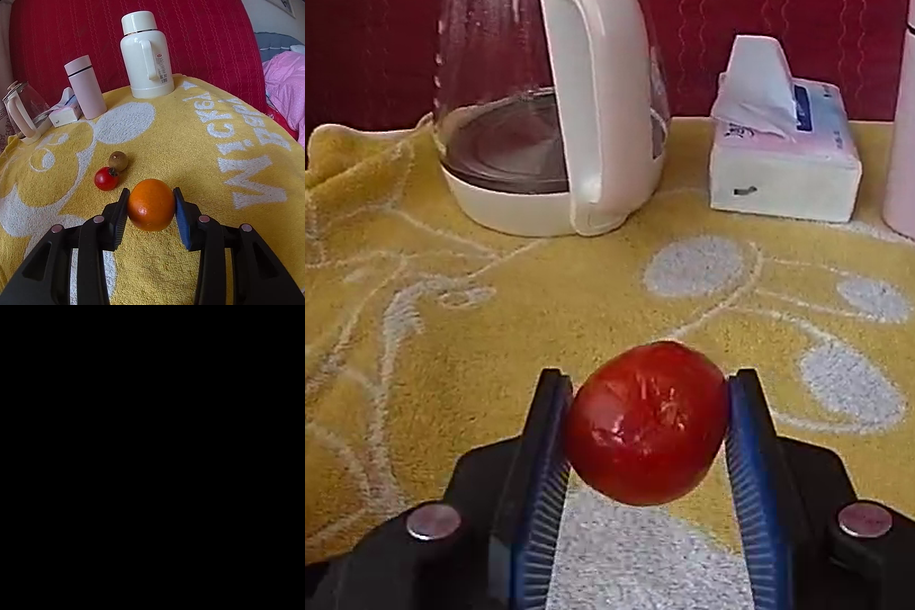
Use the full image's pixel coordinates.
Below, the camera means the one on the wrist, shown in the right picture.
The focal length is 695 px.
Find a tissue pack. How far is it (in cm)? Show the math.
Position in the image: (783, 146)
Endpoints: (712, 120), (853, 137)
Size in pixels = √((853 − 712)² + (137 − 120)²) = 142 px
True size ≈ 9.1 cm
Distance from the camera = focal length × true size ÷ size in pixels = 695 × 9.1 ÷ 142 = 44.5 cm
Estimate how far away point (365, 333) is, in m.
0.316
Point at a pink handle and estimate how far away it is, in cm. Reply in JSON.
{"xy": [611, 91], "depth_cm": 32.4}
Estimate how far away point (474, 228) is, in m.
0.427
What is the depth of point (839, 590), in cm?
6.9
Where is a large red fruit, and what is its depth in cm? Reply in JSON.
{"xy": [646, 422], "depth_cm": 10.6}
